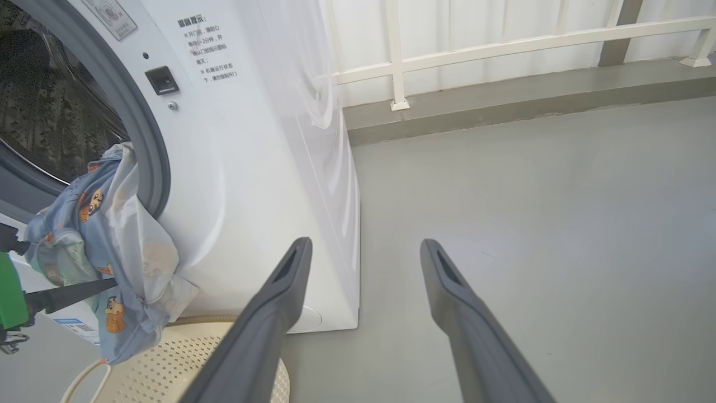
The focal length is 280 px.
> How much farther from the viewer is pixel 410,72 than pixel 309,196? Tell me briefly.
It's 26.0 in farther away.
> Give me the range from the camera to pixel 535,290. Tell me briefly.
Somewhere near 18.6 in.
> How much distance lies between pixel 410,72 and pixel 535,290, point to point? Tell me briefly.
About 31.0 in apart.
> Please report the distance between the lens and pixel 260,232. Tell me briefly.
Depth: 12.7 in.
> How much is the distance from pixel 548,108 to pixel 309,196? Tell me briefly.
My estimate is 36.8 in.
